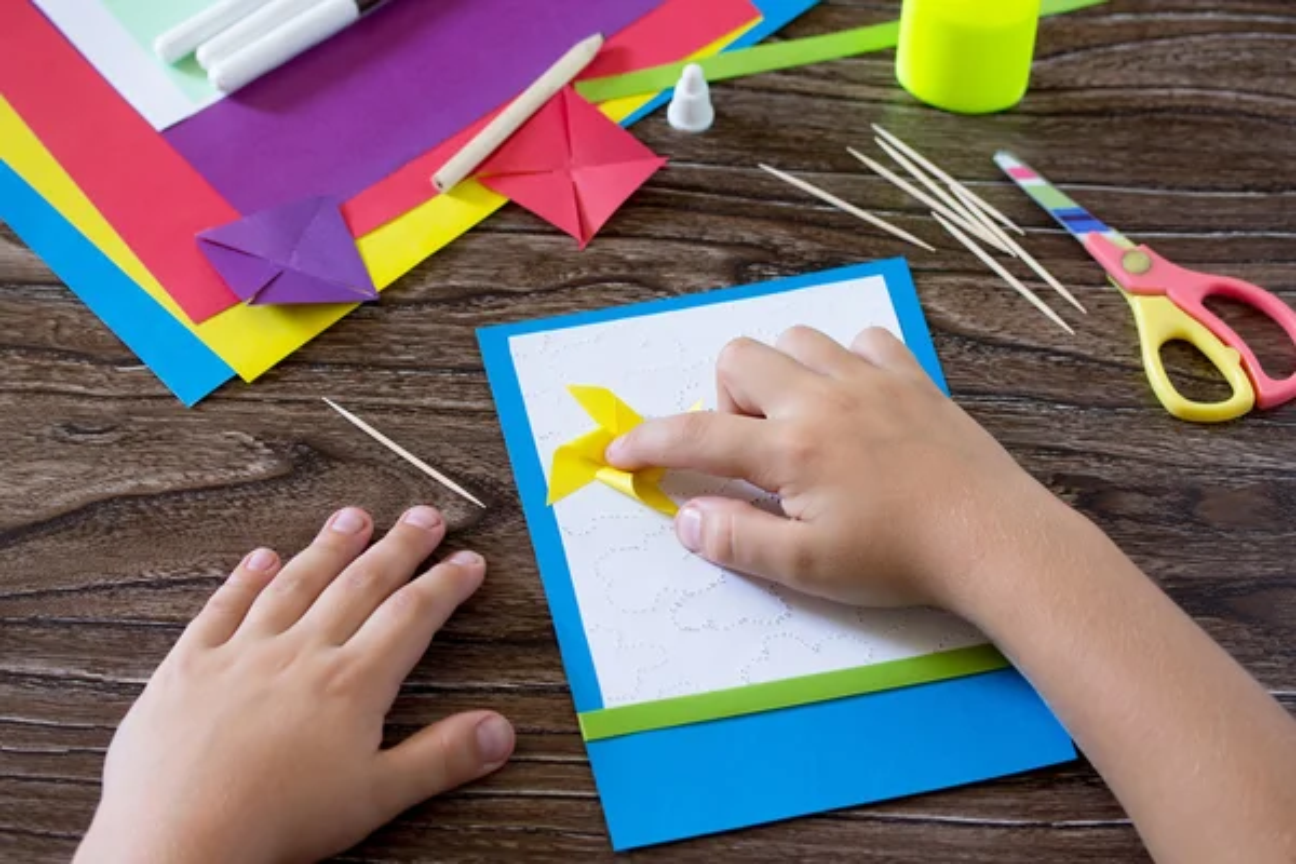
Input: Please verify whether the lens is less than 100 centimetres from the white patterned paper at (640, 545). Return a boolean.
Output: True
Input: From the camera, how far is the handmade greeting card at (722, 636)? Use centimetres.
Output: Close to 75.8 centimetres.
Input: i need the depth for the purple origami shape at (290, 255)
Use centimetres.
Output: Looks like 83.8 centimetres.
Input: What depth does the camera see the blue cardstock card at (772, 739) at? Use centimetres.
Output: It's roughly 73.7 centimetres from the lens.
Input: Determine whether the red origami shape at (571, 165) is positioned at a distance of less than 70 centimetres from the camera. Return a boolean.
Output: False
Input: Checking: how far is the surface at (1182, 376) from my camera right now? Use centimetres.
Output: The camera is 82.7 centimetres from the surface at (1182, 376).
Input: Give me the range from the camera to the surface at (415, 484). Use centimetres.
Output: About 78.8 centimetres from the camera.
